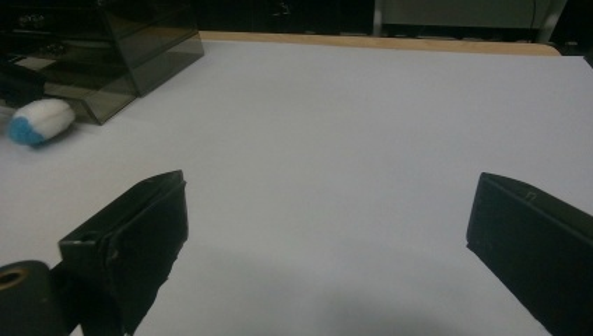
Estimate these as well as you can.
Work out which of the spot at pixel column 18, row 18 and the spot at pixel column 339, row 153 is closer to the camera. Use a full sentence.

In the comparison between the spot at pixel column 18, row 18 and the spot at pixel column 339, row 153, the closer to the camera is the spot at pixel column 339, row 153.

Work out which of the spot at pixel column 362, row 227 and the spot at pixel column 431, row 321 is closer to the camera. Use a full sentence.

In the comparison between the spot at pixel column 362, row 227 and the spot at pixel column 431, row 321, the closer to the camera is the spot at pixel column 431, row 321.

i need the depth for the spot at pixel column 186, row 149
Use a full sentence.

Along the camera's viewing axis, the spot at pixel column 186, row 149 is 11.0 in out.

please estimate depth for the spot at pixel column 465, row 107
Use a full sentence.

From the lens, the spot at pixel column 465, row 107 is about 11.4 in away.

